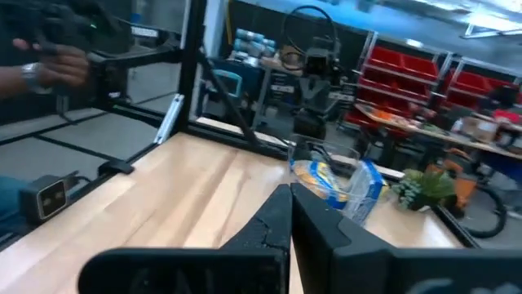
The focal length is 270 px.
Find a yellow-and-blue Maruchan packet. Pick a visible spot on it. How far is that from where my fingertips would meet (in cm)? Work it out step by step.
Where the fingertips would meet: pixel (288, 193), depth: about 10.9 cm
Yellow-and-blue Maruchan packet: pixel (312, 171), depth: about 55.5 cm
Ahead = object depth - fingertip depth = 55.5 - 10.9 = 44.6 cm
Right of the fingertips: about 9.5 cm
Down from the fingertips: about 2.9 cm
Total distance = sqrt(ahead^2 + right^2 + down^2) = sqrt(44.6^2 + 9.5^2 + 2.9^2) = 45.7 cm
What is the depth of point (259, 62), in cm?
273.4
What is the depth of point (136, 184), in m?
0.478
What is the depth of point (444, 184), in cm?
60.3
